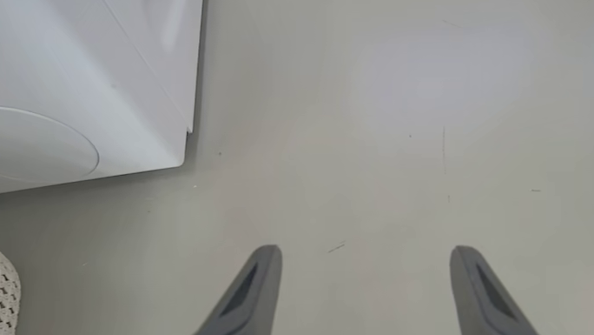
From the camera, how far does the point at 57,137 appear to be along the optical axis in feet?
1.120

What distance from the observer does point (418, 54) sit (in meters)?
0.426

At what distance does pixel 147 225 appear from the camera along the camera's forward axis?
0.392 meters

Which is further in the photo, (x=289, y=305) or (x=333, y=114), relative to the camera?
(x=333, y=114)

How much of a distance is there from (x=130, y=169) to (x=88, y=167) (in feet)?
0.107

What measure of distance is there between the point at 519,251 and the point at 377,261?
0.359 feet

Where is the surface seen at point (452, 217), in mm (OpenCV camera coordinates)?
(125, 40, 335)

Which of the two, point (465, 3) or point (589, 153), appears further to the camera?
point (465, 3)

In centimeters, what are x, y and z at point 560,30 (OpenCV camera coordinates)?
(26.1, -13.8, 40.6)

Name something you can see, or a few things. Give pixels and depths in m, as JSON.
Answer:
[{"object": "washer", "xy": [14, 7], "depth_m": 0.238}]

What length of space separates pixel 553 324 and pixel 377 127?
21.4cm

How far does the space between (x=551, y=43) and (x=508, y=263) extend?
232 millimetres

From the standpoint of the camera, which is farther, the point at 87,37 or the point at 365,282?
the point at 365,282

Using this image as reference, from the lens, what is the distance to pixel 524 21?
42.0 centimetres

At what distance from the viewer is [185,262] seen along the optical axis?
36.6 cm

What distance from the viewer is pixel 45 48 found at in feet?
0.865

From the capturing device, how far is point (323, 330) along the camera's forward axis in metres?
0.315

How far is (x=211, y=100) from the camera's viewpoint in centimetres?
44.9
